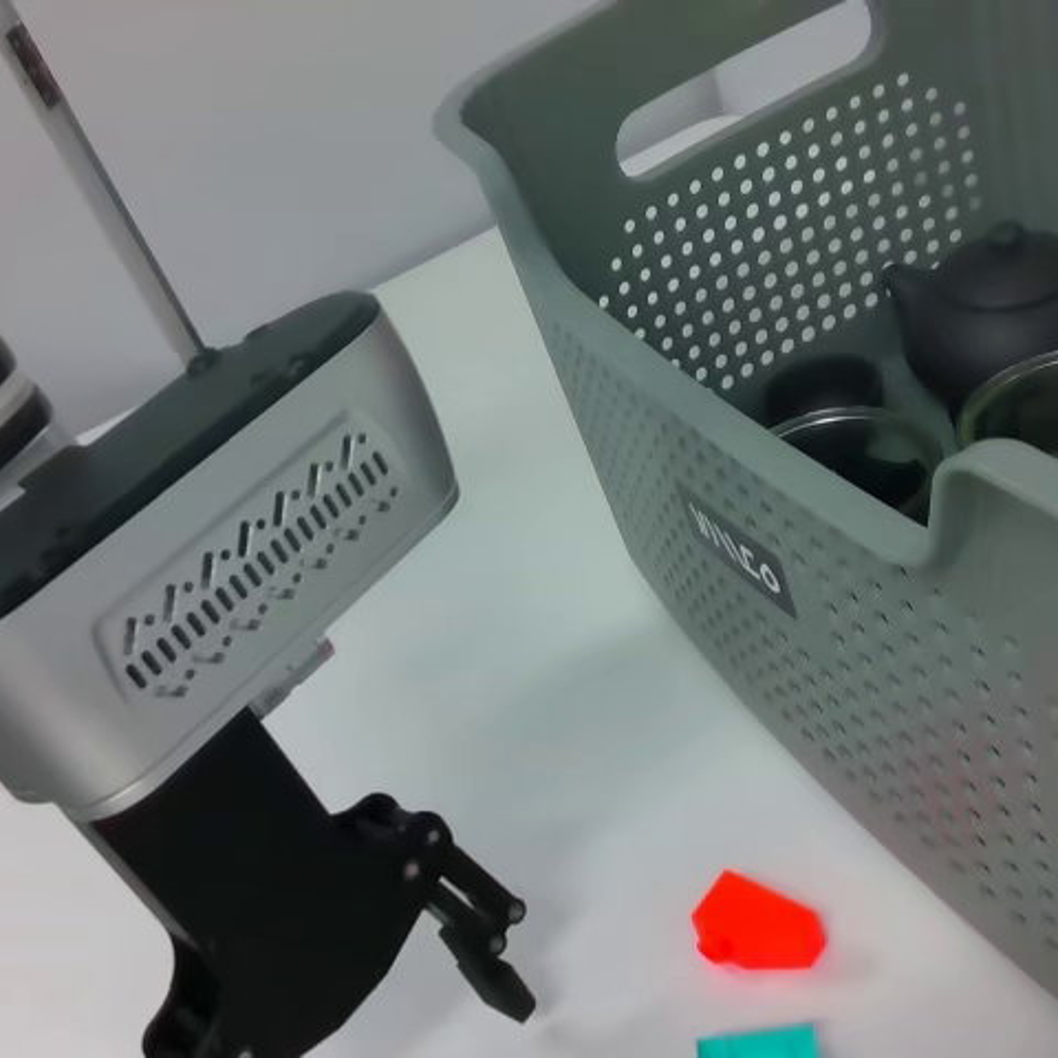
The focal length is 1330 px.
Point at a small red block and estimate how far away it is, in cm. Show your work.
Position in the image: (748, 924)
Endpoints: (700, 905), (815, 960)
Size in pixels = sqrt((815 - 700)**2 + (960 - 905)**2) = 127 px
Real size ~ 3.5 cm
Depth = focal length * real size / size in pixels = 1330 * 3.5 / 127 = 36.7 cm
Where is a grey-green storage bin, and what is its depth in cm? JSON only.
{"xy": [992, 673], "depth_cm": 26.9}
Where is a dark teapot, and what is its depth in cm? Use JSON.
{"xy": [1019, 296], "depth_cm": 51.3}
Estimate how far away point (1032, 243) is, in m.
0.52
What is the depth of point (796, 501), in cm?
28.9
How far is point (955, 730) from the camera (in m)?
0.30
